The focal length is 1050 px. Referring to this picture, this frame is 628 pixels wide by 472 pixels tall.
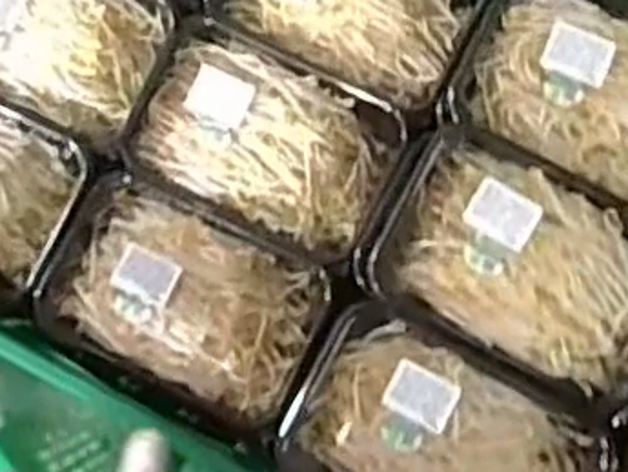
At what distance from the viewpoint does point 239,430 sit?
0.728 metres

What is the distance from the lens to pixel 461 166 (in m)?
0.652

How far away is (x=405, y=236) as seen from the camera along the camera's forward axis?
2.197ft

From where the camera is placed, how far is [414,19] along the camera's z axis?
73.2cm

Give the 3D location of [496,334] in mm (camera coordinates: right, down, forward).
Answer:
(110, 59, 644)

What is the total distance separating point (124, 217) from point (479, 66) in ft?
0.853

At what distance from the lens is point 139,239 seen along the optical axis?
70.9 cm

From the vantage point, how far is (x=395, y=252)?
675mm

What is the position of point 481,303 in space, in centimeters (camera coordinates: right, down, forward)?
(10.1, 4.0, 64.2)

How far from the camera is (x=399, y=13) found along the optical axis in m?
0.728

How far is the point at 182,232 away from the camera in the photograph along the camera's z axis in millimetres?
714

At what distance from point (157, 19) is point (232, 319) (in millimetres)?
222

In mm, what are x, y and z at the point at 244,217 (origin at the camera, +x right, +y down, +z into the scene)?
(-48, -13, 725)

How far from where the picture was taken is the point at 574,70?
654 mm

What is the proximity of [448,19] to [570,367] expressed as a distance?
10.31 inches
